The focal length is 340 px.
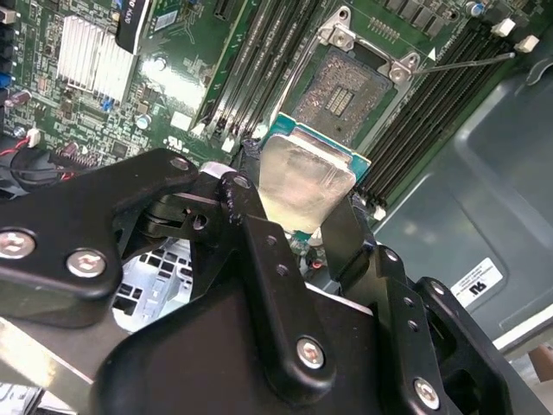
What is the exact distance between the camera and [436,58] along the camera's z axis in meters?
0.226

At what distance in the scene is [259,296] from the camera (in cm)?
7.1

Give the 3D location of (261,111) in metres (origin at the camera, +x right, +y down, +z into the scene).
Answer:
(-0.010, -0.068, 0.248)

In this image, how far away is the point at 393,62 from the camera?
0.224 meters

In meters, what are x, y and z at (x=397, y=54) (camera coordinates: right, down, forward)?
(0.081, -0.100, 0.225)

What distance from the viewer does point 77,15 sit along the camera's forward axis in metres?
0.214

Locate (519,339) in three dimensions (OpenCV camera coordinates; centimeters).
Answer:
(11.3, 6.2, 15.7)

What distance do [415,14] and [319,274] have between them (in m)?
0.245

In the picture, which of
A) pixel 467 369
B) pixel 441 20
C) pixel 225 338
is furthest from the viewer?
pixel 441 20

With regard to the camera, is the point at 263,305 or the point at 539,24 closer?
the point at 263,305

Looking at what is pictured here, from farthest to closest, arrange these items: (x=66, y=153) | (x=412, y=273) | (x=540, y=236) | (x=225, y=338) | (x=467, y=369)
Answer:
(x=66, y=153) > (x=412, y=273) > (x=540, y=236) > (x=467, y=369) > (x=225, y=338)

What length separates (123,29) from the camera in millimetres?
158

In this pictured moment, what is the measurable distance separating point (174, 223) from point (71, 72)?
0.189 metres

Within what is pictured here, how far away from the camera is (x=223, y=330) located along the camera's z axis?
0.065m

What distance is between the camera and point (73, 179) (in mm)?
76

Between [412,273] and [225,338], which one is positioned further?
[412,273]

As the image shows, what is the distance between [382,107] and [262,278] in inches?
8.16

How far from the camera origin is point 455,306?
4.20 inches

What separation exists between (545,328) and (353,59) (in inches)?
7.14

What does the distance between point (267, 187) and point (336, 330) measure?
3.15 inches

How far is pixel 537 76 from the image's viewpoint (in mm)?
211

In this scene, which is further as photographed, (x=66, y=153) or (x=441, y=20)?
(x=66, y=153)

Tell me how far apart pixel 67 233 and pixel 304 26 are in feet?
0.658
